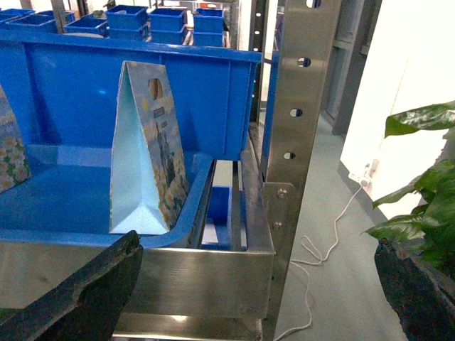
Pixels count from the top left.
remaining stroke from the gripper tips to the flower gift bag at pixel column 149, row 184: 137mm.
the flower gift bag at pixel column 149, row 184 side-to-side offset from the jaws: 87mm to the left.
